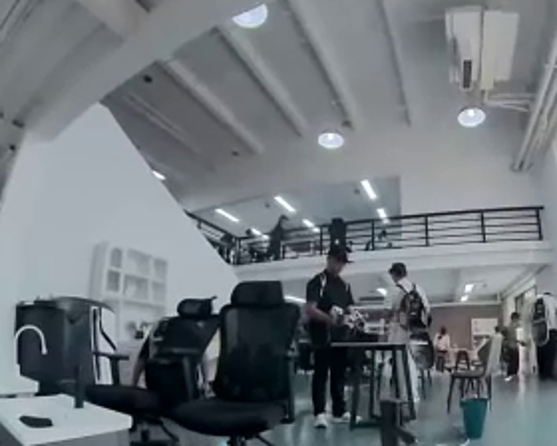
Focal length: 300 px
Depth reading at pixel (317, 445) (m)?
Around 1.86 m
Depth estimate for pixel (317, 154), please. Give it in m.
Around 8.37 m
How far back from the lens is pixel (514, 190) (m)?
Around 5.70 m
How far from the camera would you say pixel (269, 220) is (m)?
Around 8.97 m
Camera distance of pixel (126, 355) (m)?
Around 1.90 m
